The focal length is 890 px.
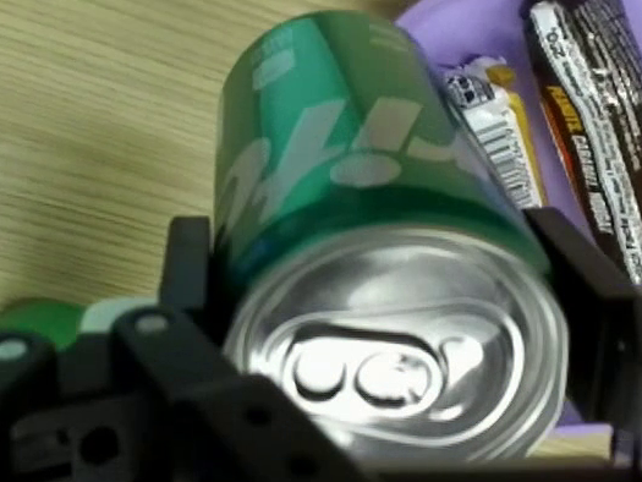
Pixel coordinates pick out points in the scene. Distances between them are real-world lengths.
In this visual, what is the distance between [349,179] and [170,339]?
4.1 cm

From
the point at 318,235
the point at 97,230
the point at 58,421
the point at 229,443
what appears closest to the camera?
the point at 229,443

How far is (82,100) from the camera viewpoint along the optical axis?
317mm

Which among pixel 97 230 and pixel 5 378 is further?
pixel 97 230

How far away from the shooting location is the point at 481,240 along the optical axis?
0.133m

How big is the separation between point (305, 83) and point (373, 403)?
0.208 ft

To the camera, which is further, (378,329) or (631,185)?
(631,185)

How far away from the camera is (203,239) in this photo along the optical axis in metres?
0.157

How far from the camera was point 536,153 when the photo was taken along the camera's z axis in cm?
34.1

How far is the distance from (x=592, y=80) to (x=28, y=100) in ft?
0.635

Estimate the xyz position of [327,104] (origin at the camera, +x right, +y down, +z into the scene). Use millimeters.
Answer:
(1, -25, 163)

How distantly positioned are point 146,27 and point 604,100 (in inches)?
6.07

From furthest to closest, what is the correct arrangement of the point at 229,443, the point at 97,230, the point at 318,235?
the point at 97,230, the point at 318,235, the point at 229,443

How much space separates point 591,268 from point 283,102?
0.204 feet

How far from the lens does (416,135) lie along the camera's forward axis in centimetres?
15.3

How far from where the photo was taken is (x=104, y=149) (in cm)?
32.7

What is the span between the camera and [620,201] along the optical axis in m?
0.320

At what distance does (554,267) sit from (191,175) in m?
0.204

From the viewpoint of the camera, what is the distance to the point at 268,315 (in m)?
0.136

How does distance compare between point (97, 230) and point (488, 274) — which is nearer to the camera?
point (488, 274)

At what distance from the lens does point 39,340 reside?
0.380 ft

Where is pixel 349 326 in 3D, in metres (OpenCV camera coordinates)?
(0.004, 0.013, 0.138)

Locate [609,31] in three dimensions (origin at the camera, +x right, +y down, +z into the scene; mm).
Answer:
(90, -66, 290)
